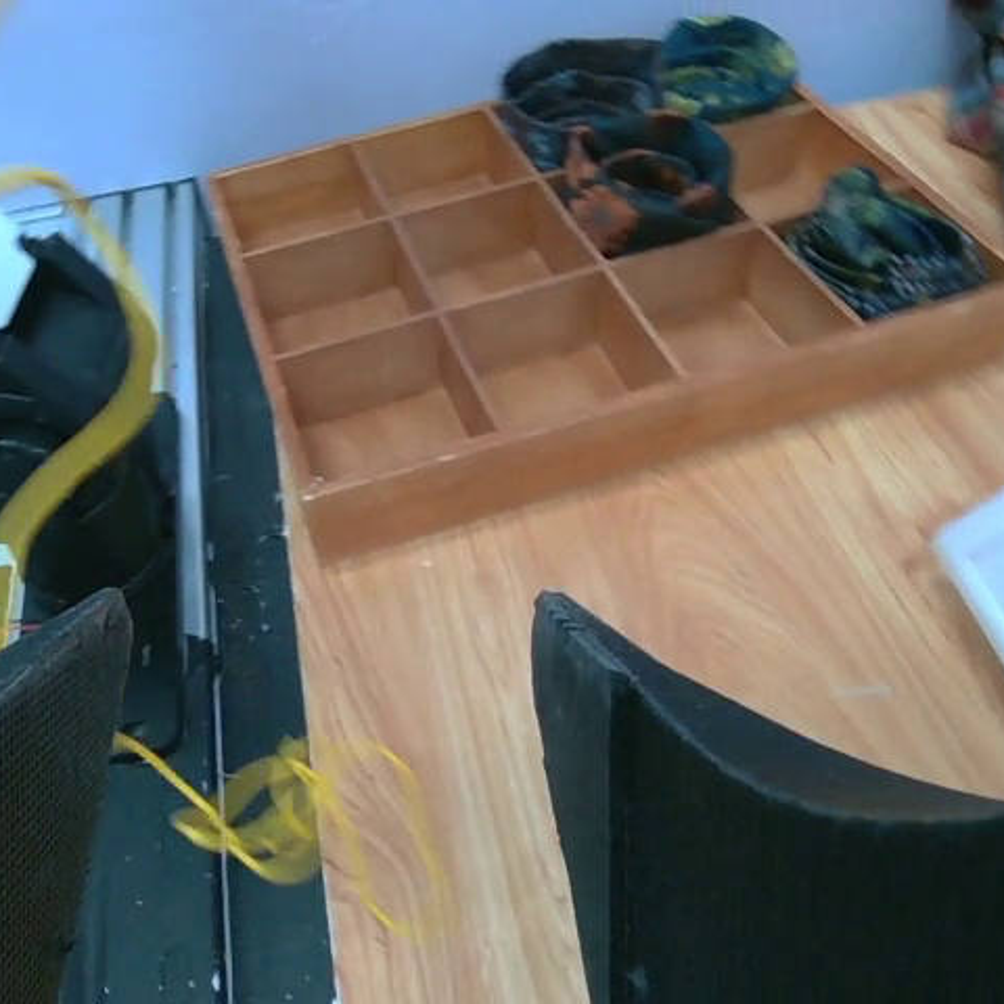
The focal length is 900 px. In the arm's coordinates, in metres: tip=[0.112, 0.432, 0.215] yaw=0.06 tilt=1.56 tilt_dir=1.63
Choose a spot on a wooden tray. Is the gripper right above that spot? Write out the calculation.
Wooden tray: at (465, 375)
Where the gripper would land: (405, 938)
Gap right in the image ≈ 0.035 m
Gap up in the image ≈ 0.224 m
Image right, in the arm's axes = (cos(yaw), sin(yaw)) = (cos(0.06), sin(0.06)) = (0.998, 0.060)
Image up, in the arm's axes = (-sin(yaw), cos(yaw)) = (-0.060, 0.998)
Move = gap right × image right + gap up × image up = 0.035 × (0.998, 0.060) + 0.224 × (-0.060, 0.998) = (0.021, 0.226) m
New position = tip + move = (0.112, 0.432) + (0.021, 0.226) = (0.133, 0.658) m
Length of the move = √(0.021² + 0.226²) = 0.227 m
Lined up (within 0.02 m)? 0.227 ≥ 0.02, so no
